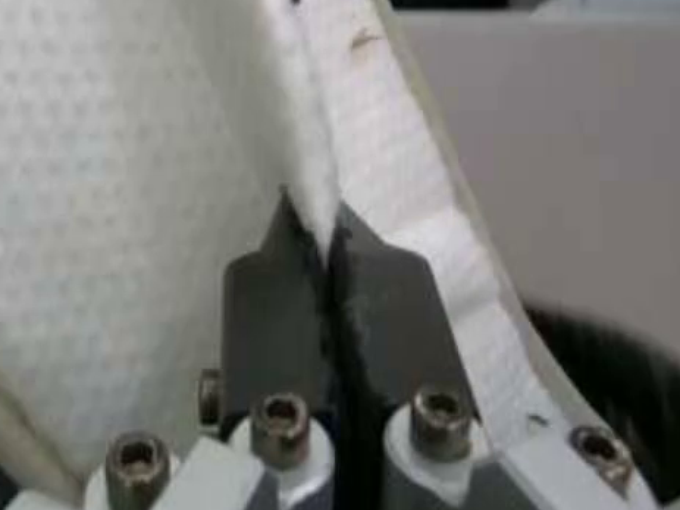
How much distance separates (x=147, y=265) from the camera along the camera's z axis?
0.498ft

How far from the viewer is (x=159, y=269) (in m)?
0.152

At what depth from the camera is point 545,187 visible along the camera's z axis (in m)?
1.041

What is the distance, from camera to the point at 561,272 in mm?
1068

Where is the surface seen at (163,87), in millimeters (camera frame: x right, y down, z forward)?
(-40, -28, 156)

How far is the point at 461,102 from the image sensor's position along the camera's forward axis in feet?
3.342

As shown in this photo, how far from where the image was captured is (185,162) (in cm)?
15.6

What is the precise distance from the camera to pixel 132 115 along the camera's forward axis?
155 millimetres

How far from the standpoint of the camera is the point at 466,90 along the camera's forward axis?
1.015 m

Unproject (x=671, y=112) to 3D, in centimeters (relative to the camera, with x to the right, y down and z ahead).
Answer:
(43.3, -14.2, 100.4)

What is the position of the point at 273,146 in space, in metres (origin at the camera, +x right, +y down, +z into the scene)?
(-0.013, -0.016, 0.141)

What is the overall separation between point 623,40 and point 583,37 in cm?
4.9

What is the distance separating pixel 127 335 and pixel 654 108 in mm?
984

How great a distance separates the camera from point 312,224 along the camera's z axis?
132mm
